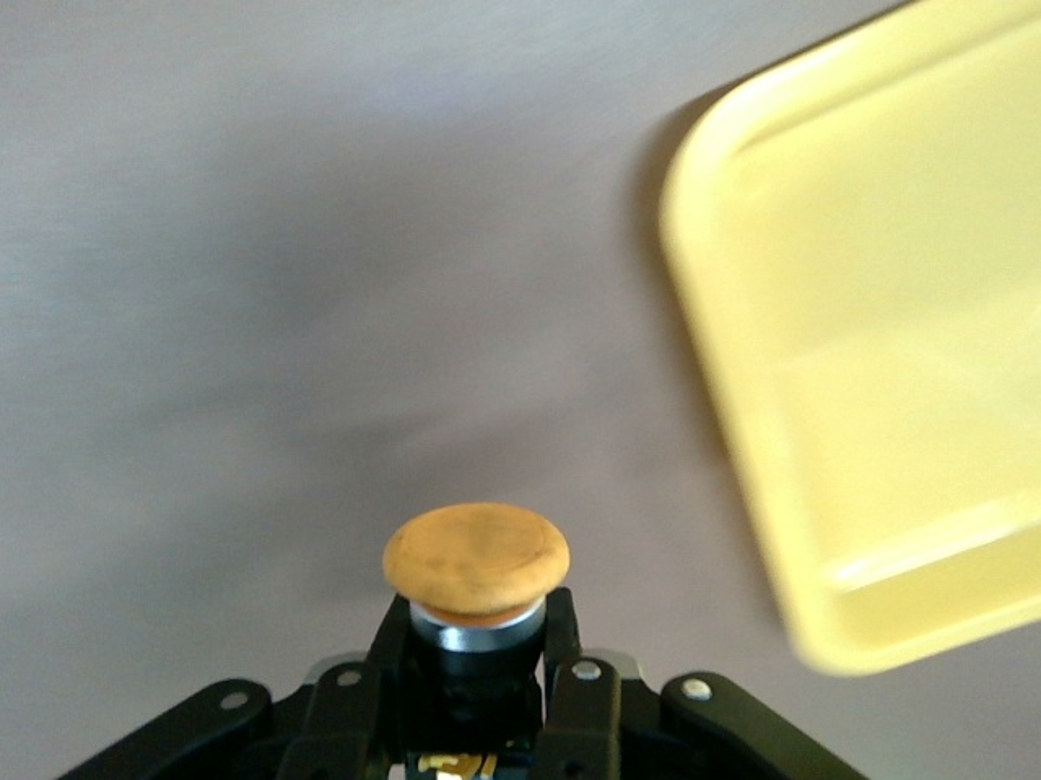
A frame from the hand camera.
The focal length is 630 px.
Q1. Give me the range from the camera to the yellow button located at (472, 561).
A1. Around 12.4 cm.

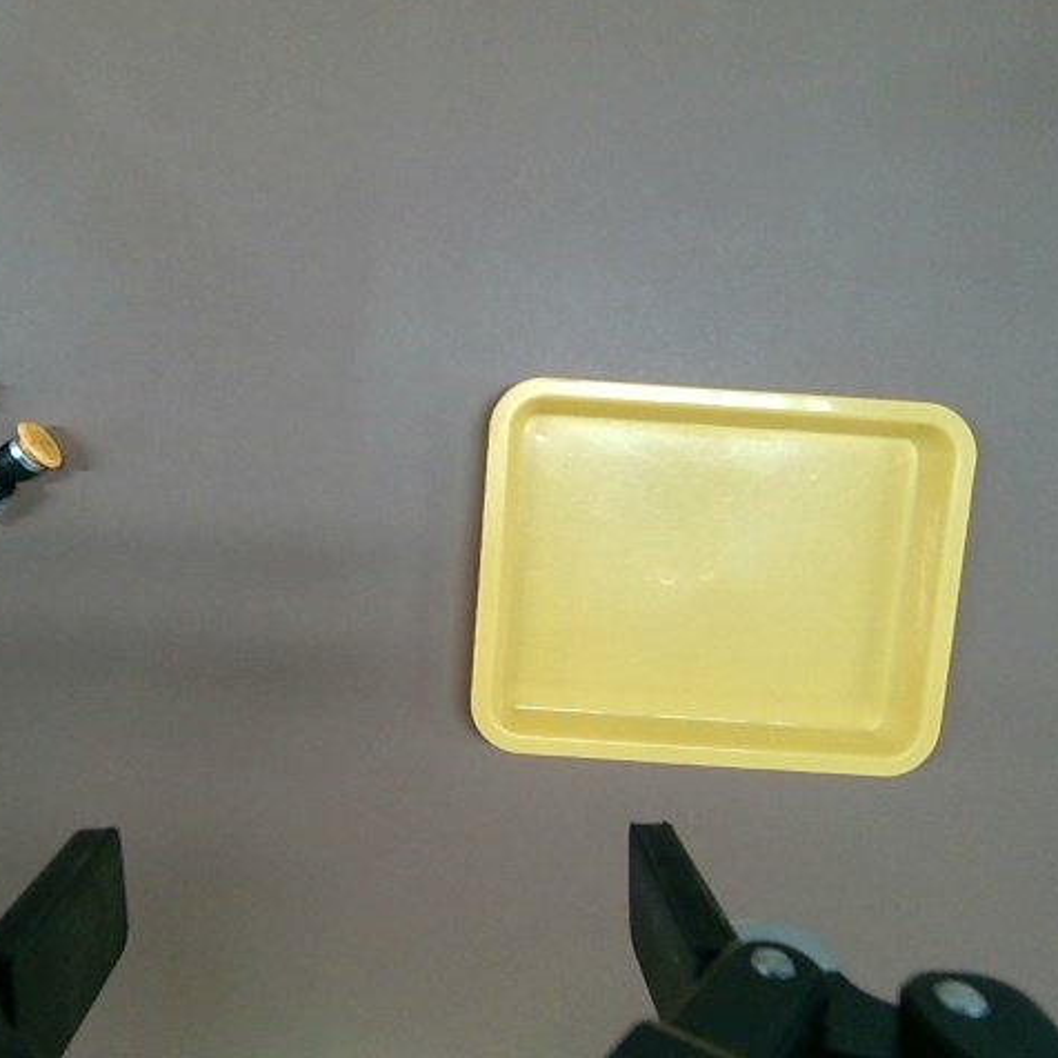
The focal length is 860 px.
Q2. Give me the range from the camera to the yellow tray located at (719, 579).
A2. Around 62.3 cm.

